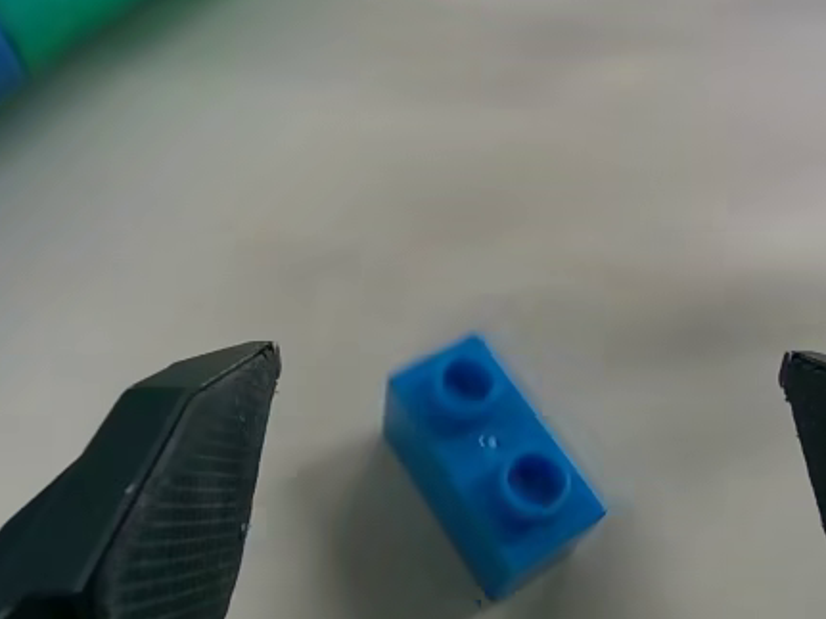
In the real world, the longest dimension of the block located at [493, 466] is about 35 millimetres.
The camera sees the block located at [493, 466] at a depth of 111 millimetres.
